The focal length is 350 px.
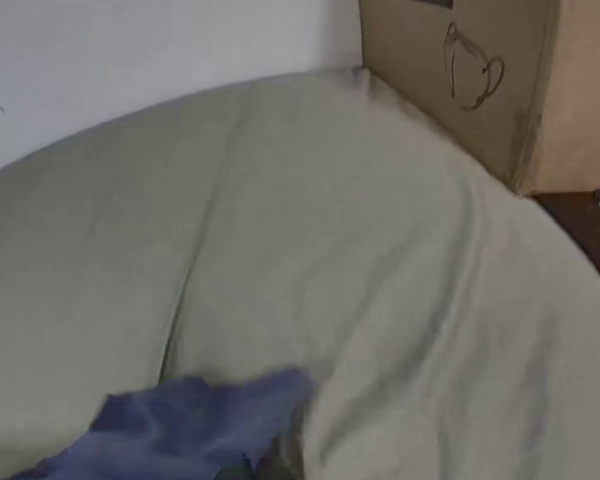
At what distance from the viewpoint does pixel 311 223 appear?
36.3 centimetres

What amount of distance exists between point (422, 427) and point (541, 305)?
166 mm

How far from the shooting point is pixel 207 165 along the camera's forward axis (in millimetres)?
483

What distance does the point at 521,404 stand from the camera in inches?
8.09

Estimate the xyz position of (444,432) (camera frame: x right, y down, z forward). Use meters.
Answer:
(0.101, 0.121, 0.198)

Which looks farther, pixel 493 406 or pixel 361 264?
pixel 361 264

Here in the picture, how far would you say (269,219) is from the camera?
14.76 inches

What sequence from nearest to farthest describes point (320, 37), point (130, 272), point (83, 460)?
point (83, 460)
point (130, 272)
point (320, 37)

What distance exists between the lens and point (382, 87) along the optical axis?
0.688 metres

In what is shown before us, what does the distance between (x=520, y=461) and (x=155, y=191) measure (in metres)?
0.489

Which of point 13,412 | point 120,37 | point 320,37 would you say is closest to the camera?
point 13,412

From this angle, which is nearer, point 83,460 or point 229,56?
point 83,460

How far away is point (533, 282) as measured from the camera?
0.288 metres

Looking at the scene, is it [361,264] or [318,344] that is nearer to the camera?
[318,344]

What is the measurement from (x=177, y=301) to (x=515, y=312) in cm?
30.0

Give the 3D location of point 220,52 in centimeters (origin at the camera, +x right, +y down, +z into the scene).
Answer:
(-16.8, -44.9, 75.0)

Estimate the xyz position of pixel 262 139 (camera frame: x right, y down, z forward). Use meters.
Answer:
(-0.053, -0.154, 0.525)

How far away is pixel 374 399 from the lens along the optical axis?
0.721 ft

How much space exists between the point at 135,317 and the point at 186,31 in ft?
2.289

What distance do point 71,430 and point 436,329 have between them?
1.000 ft

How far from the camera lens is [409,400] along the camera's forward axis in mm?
217

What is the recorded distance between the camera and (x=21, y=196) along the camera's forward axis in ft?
1.787

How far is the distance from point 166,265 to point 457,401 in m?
0.289
